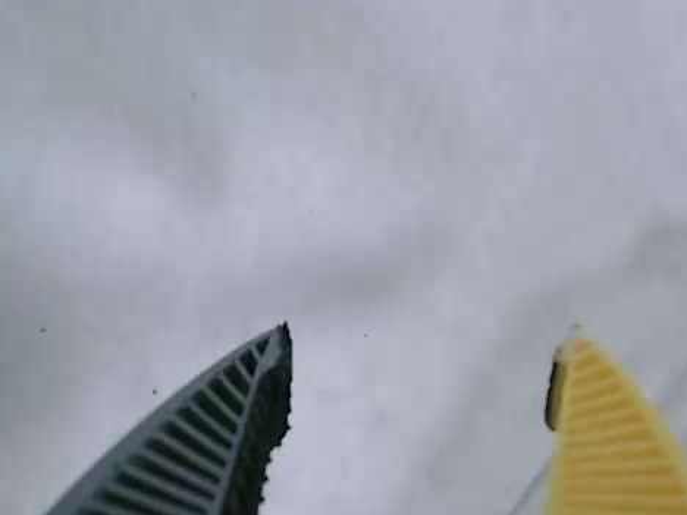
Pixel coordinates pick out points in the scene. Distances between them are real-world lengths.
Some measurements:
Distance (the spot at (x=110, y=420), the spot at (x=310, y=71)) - 95 millimetres
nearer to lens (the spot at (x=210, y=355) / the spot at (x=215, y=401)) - the spot at (x=215, y=401)
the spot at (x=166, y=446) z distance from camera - 94 millimetres
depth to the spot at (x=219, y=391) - 105 millimetres
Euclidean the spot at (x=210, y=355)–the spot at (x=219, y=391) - 51 millimetres
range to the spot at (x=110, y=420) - 159 millimetres
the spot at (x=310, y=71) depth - 130 millimetres
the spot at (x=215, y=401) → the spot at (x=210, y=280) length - 48 millimetres
